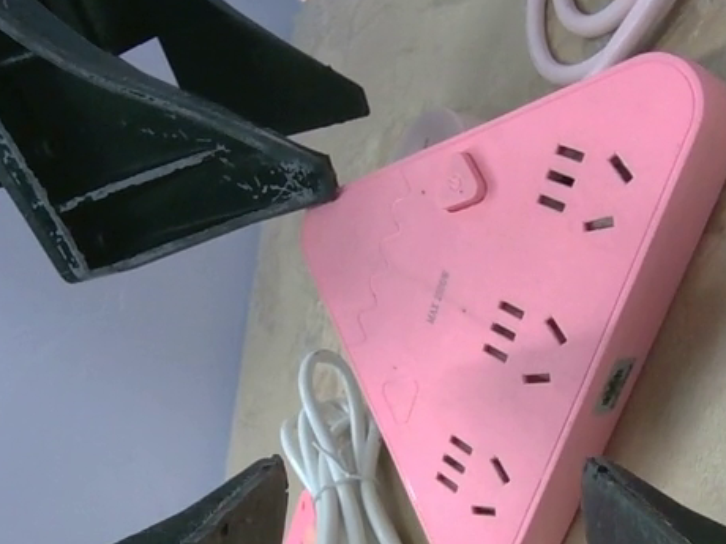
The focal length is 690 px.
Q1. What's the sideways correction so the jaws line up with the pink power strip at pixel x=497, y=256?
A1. 16 mm to the right

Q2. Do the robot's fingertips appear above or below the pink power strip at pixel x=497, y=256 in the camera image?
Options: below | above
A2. below

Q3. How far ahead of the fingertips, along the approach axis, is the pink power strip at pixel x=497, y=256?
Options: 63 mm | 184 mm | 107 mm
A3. 63 mm

